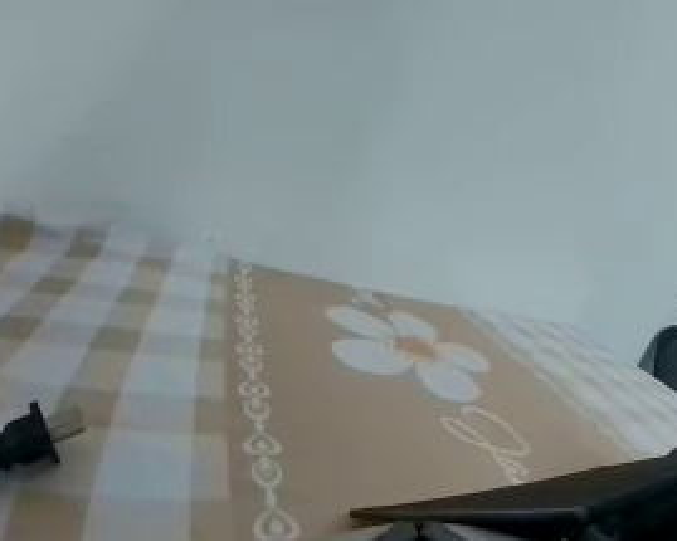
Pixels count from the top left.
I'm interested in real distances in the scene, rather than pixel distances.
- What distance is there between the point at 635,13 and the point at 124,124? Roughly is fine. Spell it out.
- Seventy-seven centimetres
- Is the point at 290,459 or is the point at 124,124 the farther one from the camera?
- The point at 124,124
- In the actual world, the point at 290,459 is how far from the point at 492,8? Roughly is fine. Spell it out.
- Fifty-six centimetres
